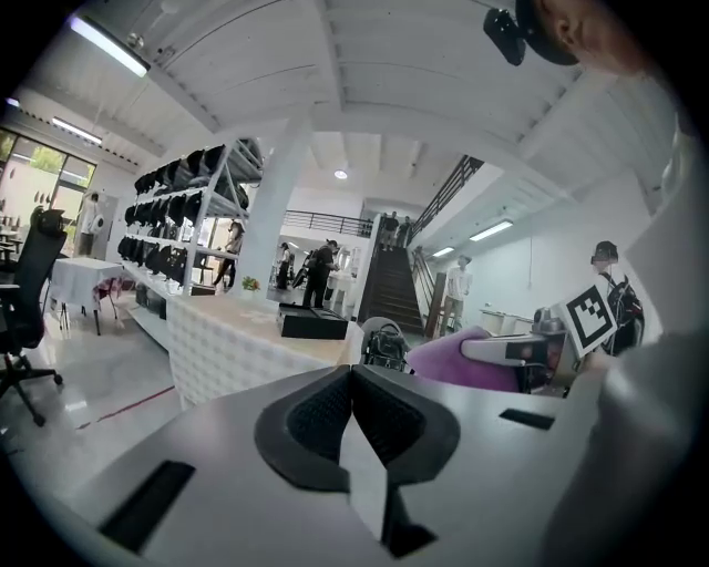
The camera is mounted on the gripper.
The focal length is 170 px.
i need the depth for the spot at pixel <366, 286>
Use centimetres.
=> Around 322 centimetres
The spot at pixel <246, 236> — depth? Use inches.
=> Around 52 inches
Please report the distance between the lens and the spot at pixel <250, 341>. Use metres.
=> Around 0.47 metres
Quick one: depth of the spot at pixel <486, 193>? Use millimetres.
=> Around 1812 millimetres
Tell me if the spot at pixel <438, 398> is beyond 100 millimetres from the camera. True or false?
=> False
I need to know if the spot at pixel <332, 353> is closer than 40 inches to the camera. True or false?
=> True
